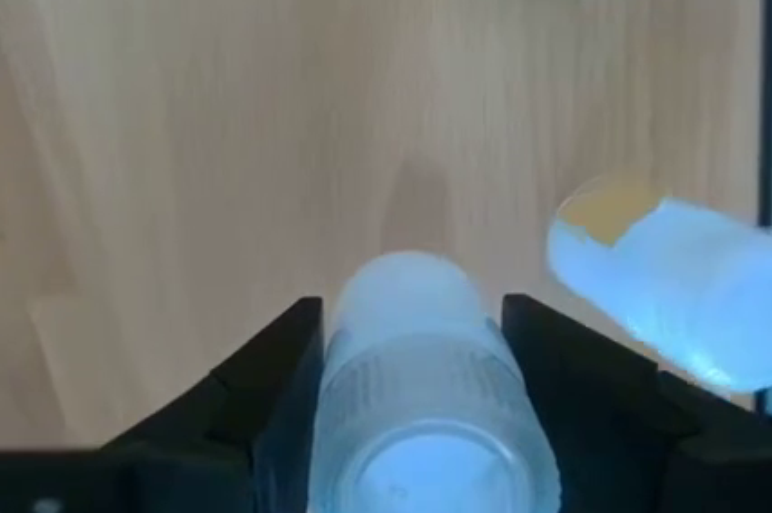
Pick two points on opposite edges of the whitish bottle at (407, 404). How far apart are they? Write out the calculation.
Actual size: about 2.8 cm
Edges: (319, 404), (530, 404)
Apparent size = 530 - 319 = 211 px
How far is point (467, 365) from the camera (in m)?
0.080
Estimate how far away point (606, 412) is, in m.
0.068
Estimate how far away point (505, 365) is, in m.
0.085
